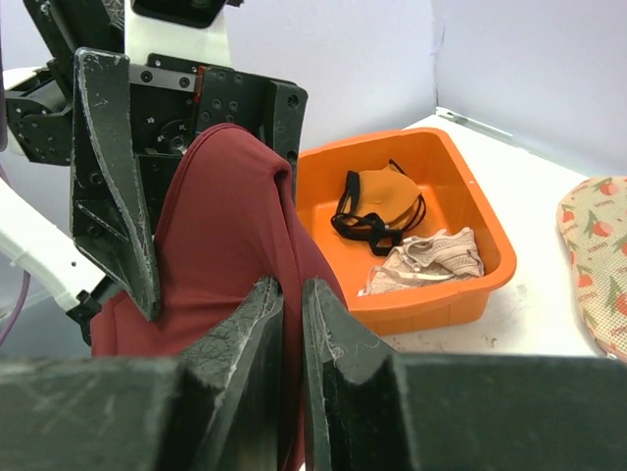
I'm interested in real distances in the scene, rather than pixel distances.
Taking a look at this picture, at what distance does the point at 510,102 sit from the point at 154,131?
0.781 meters

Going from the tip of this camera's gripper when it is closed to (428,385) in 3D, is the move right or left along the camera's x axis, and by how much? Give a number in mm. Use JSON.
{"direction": "right", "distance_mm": 16}

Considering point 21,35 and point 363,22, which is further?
point 363,22

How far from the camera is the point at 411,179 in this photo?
75.5cm

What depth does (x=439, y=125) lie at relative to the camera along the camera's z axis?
3.106 ft

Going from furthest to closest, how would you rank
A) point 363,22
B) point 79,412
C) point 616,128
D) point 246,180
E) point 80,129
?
point 363,22 > point 616,128 > point 80,129 > point 246,180 > point 79,412

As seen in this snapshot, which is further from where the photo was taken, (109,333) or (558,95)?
(558,95)

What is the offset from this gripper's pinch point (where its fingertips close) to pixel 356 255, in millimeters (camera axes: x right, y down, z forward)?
(74, 13, 523)

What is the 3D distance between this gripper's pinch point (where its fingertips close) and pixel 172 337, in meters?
0.064

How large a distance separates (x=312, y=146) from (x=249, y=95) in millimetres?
697

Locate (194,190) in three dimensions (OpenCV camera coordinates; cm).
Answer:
(-4.7, -1.7, 16.5)

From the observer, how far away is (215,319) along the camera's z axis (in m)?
0.165

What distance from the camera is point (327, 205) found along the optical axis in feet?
2.583

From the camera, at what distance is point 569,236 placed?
569mm

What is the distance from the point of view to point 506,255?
471 mm

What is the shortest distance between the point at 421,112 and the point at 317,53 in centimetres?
32.0

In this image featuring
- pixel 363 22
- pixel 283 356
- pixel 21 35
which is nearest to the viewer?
pixel 283 356

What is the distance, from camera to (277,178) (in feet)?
0.466

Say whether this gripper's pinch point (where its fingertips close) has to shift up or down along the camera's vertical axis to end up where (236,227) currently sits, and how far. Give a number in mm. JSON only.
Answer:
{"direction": "up", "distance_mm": 21}

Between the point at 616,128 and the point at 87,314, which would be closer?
the point at 87,314

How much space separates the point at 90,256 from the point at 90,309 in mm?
340

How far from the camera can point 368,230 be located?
0.671 meters

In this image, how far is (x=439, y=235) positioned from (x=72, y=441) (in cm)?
58.3

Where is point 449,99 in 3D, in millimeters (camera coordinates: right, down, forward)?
(309, -310, 978)

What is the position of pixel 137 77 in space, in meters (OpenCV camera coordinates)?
(-0.085, -0.077, 0.202)

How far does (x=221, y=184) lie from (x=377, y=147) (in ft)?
2.006

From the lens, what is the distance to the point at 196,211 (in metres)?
0.166
